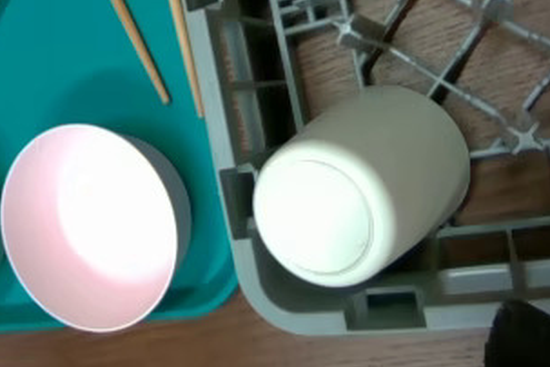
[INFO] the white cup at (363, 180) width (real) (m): 0.058
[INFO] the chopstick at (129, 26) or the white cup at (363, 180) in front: white cup
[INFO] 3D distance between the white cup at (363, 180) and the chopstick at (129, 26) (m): 0.205
